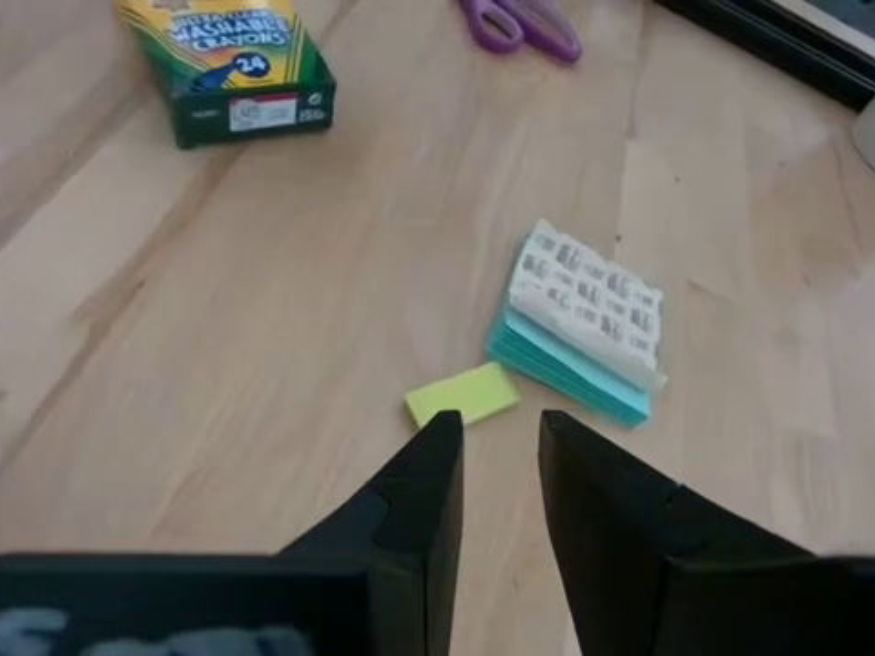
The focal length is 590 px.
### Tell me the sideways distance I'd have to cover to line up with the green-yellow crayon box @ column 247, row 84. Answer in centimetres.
Left by 9.2 centimetres

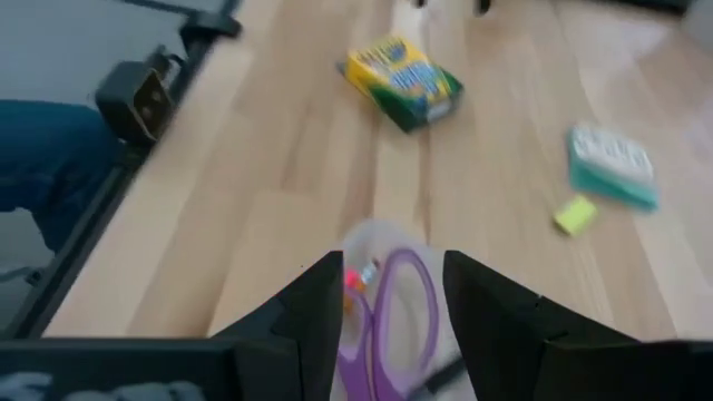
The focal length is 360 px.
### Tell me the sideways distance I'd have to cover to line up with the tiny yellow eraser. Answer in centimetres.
Right by 17.1 centimetres

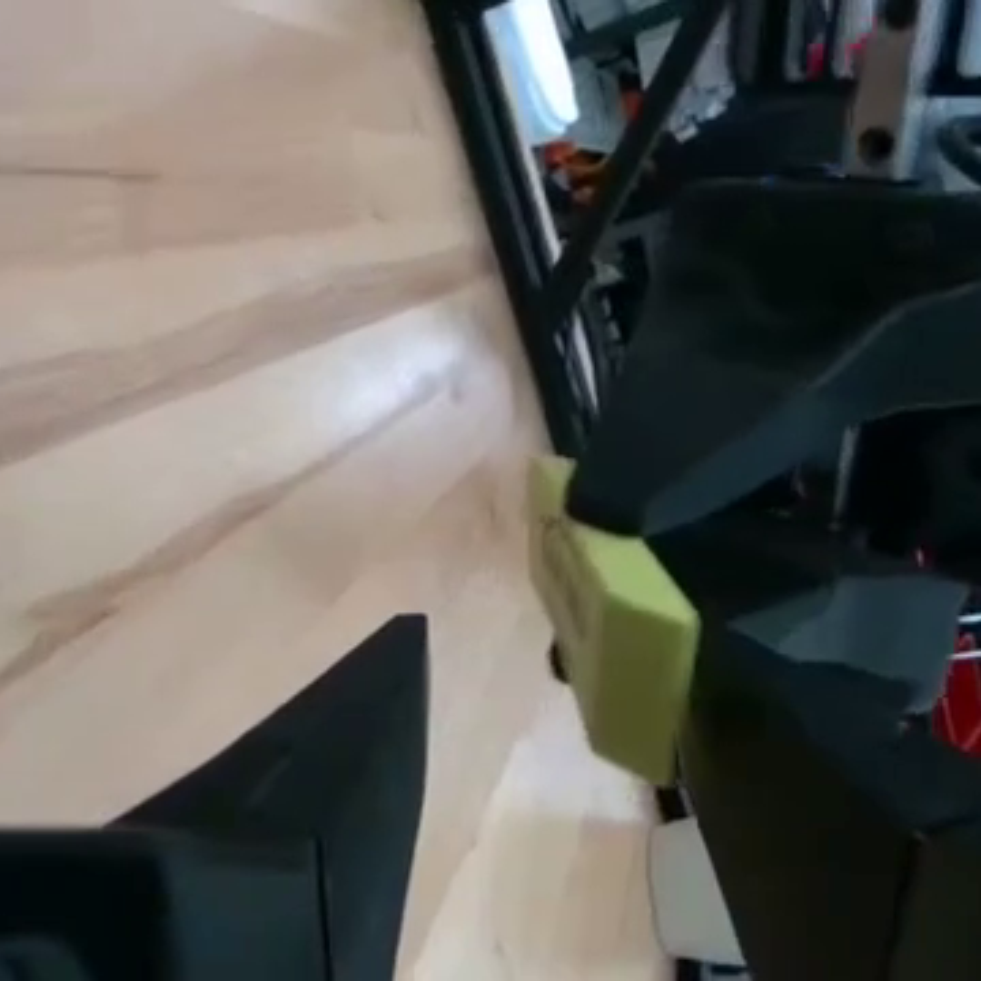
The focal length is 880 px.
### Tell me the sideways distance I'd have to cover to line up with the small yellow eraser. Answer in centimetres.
Right by 0.7 centimetres

